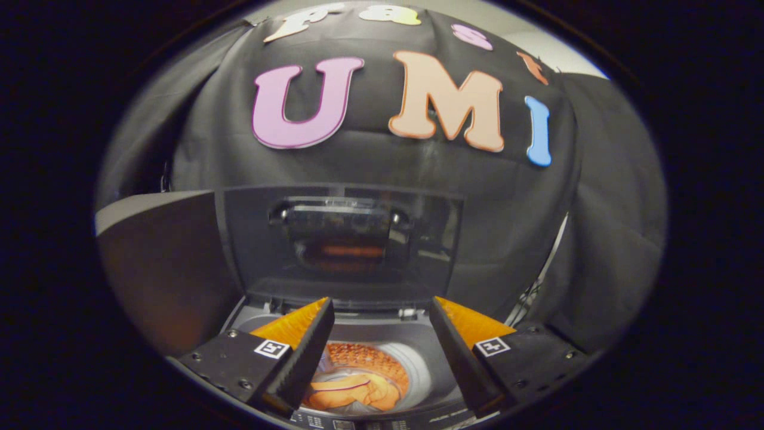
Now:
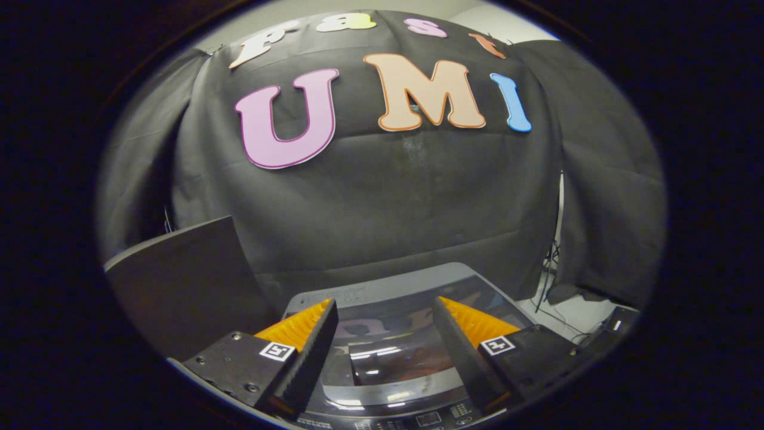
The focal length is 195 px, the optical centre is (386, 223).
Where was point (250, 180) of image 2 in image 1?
[249, 153]
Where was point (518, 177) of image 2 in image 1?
[521, 209]
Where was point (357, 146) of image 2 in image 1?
[361, 143]
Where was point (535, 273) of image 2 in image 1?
[509, 305]
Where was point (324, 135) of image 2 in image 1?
[331, 125]
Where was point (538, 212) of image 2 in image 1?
[530, 248]
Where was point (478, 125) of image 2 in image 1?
[495, 148]
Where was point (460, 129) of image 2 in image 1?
[474, 148]
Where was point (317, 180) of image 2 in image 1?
[312, 169]
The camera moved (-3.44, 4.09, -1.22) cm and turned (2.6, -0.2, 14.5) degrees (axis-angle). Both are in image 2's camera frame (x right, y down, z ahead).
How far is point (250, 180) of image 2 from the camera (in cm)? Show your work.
Match in image 1: (249, 153)
Lens distortion: too large to triangulate
Depth ≈ 40.6 cm
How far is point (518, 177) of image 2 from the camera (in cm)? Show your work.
Match in image 1: (521, 209)
Lens distortion: too large to triangulate
Depth ≈ 51.5 cm
